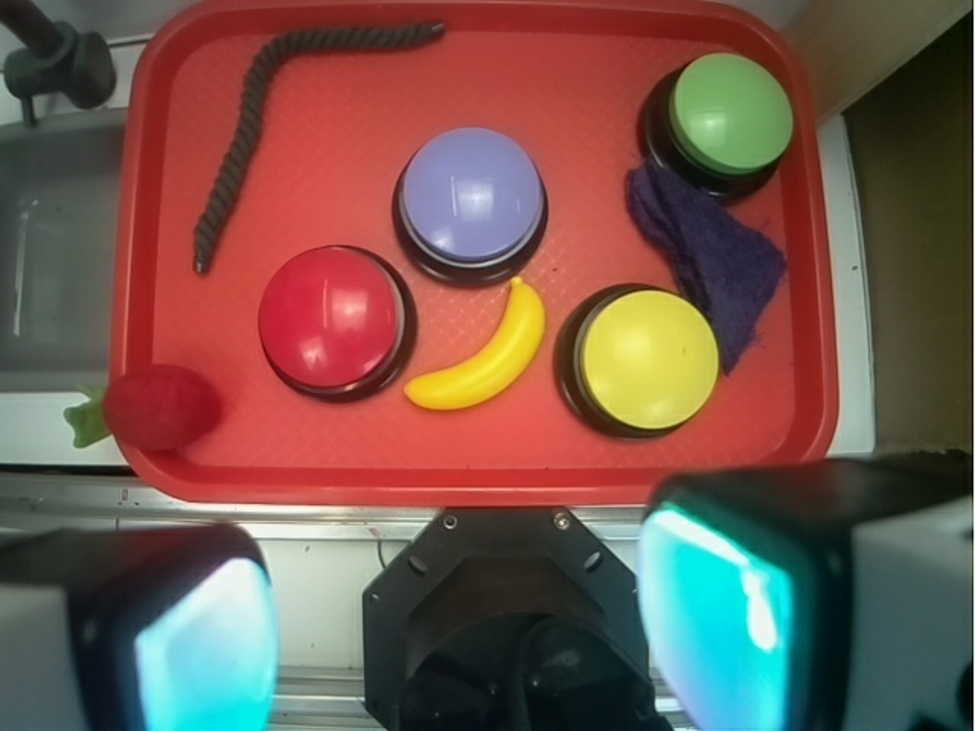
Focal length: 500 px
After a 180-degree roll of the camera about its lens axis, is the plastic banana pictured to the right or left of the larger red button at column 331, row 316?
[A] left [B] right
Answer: A
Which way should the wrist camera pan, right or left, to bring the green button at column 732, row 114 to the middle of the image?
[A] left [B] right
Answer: B
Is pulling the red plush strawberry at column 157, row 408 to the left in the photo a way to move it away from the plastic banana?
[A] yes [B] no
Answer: A
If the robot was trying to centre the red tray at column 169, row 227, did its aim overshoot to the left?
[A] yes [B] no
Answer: B
